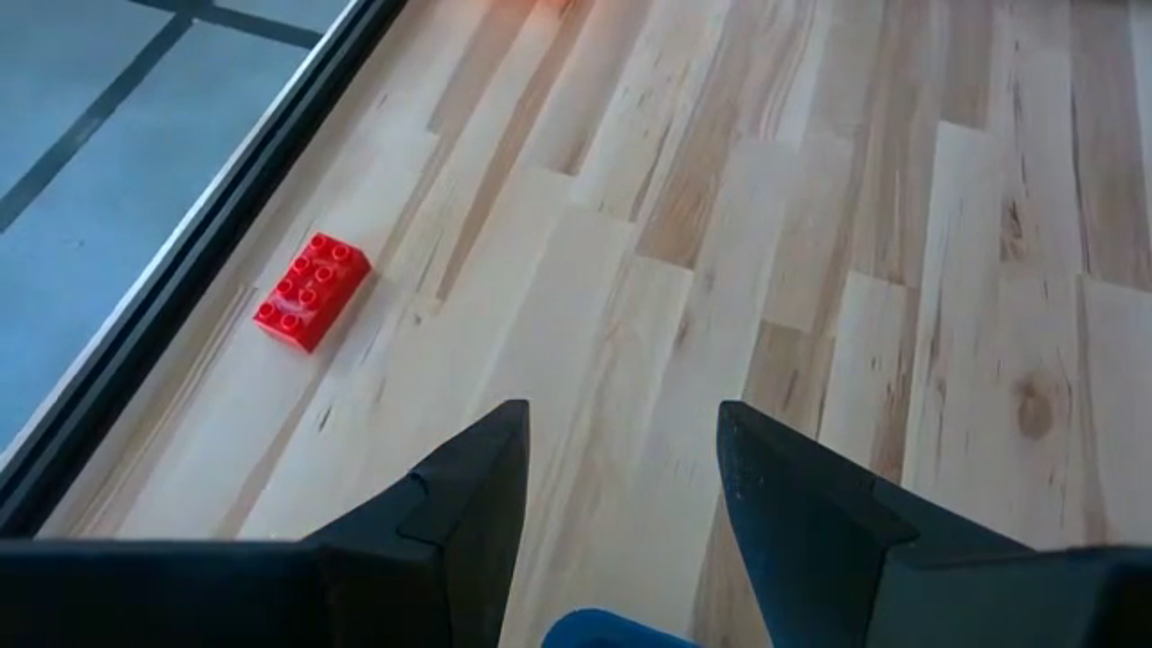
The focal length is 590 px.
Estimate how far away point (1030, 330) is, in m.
0.328
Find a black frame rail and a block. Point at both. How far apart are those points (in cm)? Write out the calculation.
Black frame rail: pixel (54, 452), depth ≈ 28.7 cm
Block: pixel (306, 303), depth ≈ 31.5 cm
Gap in the image plane ≈ 13.6 cm
Depth gap = 31.5 - 28.7 = 2.8 cm
Total distance = √(gap in the image plane² + depth gap²) = √(13.6² + 2.8²) = 13.9 cm
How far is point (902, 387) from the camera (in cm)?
31.4
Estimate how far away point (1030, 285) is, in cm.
34.1
